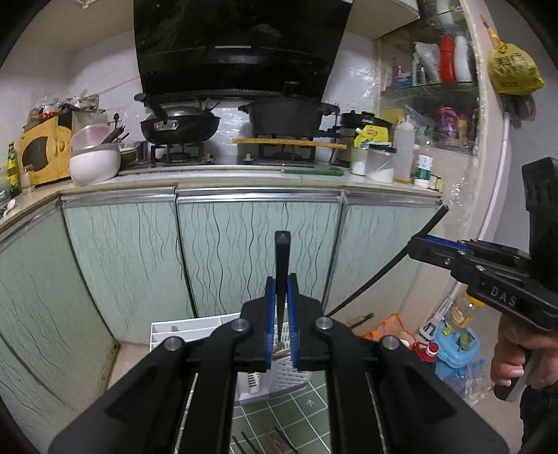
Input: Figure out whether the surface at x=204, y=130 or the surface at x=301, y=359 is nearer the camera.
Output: I'd say the surface at x=301, y=359.
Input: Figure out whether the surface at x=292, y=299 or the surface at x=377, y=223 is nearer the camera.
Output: I'd say the surface at x=292, y=299.
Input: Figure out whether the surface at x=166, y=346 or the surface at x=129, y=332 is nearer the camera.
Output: I'd say the surface at x=166, y=346.
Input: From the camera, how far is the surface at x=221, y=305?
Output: I'd estimate 26.2 in.
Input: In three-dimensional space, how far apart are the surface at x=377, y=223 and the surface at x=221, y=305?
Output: About 22.4 in.
